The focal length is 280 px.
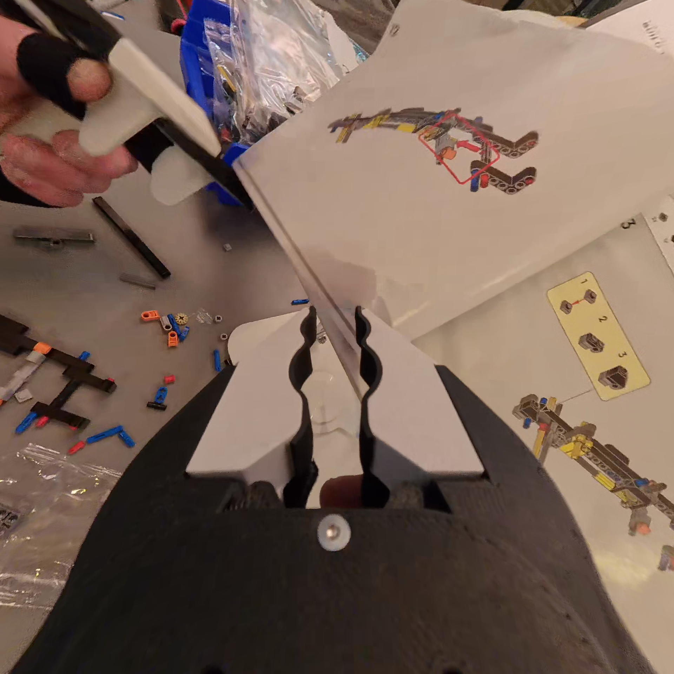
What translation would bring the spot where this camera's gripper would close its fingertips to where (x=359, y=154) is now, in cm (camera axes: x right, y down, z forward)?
(1.4, -10.4, 3.2)

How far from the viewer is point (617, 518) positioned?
0.538 feet

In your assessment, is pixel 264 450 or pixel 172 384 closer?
pixel 264 450

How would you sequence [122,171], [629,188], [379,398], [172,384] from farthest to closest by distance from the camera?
[172,384]
[122,171]
[629,188]
[379,398]

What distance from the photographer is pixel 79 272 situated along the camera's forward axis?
0.271 m

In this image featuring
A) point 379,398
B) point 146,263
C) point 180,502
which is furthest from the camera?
point 146,263

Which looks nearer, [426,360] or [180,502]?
[180,502]

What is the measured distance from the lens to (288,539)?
0.048 metres

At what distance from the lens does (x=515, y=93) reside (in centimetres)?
15.7

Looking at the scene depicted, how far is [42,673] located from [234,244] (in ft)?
1.226

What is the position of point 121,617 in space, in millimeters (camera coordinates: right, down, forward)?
(-31, 40, 40)

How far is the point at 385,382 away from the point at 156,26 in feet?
2.125

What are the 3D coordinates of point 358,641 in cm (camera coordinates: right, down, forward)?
(0.3, 4.1, 3.8)

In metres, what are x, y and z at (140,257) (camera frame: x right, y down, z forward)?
(-0.210, -0.085, 0.302)

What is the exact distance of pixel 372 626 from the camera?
40mm

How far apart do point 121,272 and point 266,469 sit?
0.318 metres

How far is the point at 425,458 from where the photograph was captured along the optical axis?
0.066 metres

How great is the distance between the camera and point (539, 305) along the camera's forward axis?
16.8 cm

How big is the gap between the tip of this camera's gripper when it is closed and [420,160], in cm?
10.5

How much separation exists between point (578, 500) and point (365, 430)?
0.594 ft

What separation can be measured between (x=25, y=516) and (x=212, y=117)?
1.464 feet

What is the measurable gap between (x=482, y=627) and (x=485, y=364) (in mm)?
154

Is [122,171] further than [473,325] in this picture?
Yes

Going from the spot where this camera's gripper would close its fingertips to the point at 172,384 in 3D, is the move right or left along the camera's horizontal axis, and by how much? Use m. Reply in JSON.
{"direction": "left", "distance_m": 0.165}

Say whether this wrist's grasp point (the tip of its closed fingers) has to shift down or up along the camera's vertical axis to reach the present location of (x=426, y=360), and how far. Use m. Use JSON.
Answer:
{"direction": "down", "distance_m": 0.023}

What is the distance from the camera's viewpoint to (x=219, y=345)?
315mm

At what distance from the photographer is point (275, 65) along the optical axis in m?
0.285
